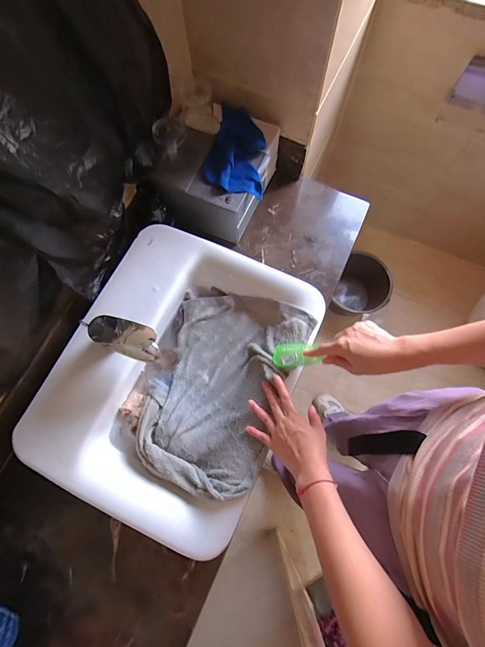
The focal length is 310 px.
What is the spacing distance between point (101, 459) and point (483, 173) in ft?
4.537

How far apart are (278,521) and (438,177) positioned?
1394 mm

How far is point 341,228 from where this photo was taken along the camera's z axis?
793 mm

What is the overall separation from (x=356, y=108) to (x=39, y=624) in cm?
160.1

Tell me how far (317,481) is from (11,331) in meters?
0.515

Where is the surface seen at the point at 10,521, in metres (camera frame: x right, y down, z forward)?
(-0.465, 0.396, 0.624)

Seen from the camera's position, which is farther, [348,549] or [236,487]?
[236,487]

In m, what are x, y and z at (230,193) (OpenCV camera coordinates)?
(-0.025, -0.279, 0.667)

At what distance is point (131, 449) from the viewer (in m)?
0.611

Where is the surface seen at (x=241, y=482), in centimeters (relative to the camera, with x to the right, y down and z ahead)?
(-0.1, 27.5, 53.9)

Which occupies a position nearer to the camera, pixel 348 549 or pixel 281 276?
pixel 348 549

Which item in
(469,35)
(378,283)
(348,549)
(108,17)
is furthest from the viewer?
(378,283)

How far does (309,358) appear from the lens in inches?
22.11

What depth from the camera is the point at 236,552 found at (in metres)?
1.160

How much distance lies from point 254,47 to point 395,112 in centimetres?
68.2

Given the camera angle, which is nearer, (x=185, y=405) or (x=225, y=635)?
(x=185, y=405)

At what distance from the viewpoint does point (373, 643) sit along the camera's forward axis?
28.6cm

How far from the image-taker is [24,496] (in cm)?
64.0

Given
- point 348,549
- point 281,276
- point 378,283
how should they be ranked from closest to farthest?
1. point 348,549
2. point 281,276
3. point 378,283

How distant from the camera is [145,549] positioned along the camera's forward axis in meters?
0.606

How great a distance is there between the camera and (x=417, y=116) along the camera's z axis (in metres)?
1.023

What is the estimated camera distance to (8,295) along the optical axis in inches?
17.91

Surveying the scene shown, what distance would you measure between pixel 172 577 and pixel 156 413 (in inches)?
12.01
